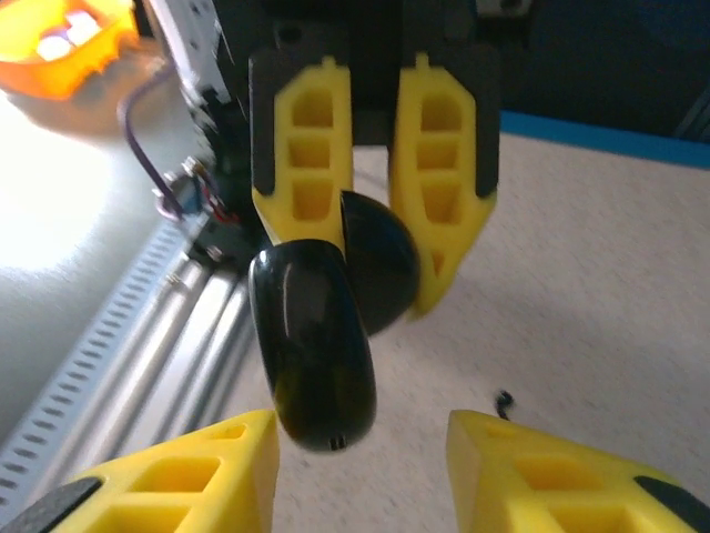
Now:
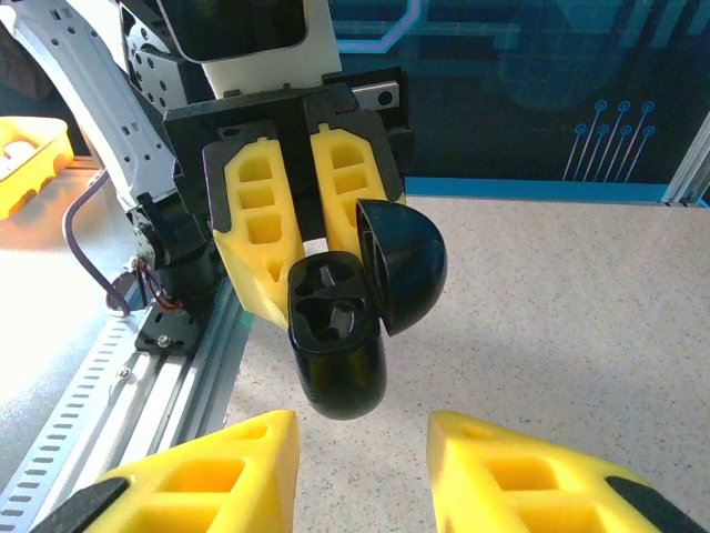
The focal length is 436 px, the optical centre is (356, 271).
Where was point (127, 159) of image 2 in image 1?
[194, 45]
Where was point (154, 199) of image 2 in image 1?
[219, 97]
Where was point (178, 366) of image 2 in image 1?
[227, 282]
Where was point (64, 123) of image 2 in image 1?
[131, 1]
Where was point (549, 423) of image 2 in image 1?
[616, 412]
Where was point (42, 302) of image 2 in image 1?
[97, 192]
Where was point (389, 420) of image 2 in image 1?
[442, 377]
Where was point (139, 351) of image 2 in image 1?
[190, 260]
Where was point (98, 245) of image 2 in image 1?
[155, 140]
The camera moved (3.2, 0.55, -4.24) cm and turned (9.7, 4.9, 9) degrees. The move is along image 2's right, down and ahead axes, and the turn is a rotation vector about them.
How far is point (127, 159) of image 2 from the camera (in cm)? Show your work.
In image 1: (194, 45)
Lens distortion: small
With the camera's turn undone = (194, 45) rotated by (-9.7, -4.9, -9) degrees = (135, 154)
Disparity in x = 135 - 127 = 8 px, too small to triangulate
Estimated depth ≈ 40.6 cm
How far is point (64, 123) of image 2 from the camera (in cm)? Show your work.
In image 1: (131, 1)
Lens distortion: small
With the camera's turn undone = (131, 1) rotated by (-9.7, -4.9, -9) degrees = (68, 122)
Disparity in x = 68 - 64 = 4 px, too small to triangulate
Estimated depth ≈ 75.0 cm
